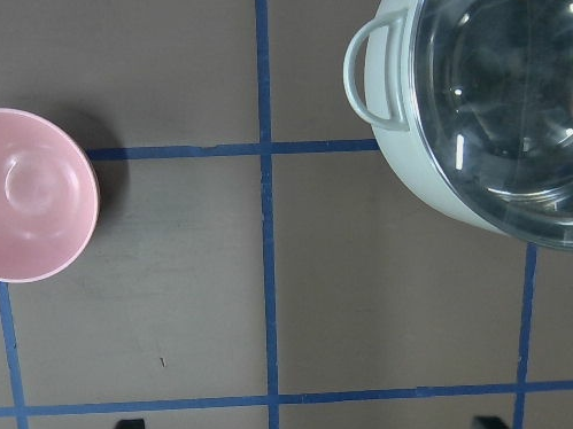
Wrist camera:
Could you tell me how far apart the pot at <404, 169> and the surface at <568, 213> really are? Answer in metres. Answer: Around 0.116 m.
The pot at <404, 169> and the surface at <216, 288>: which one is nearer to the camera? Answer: The nearer one is the pot at <404, 169>.
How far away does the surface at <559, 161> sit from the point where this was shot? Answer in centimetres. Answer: Its depth is about 42.4 cm.
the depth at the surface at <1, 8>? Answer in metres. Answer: Looks like 0.428 m.
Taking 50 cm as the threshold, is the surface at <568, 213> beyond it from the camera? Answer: nope
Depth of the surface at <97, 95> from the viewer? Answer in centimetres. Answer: 44.4 cm or so.
